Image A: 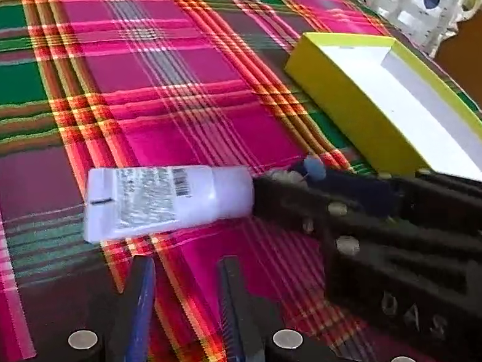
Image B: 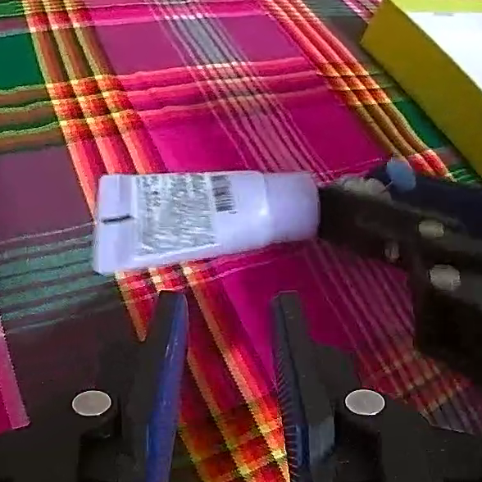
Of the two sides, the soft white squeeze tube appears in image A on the left.
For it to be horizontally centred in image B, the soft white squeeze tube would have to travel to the right.
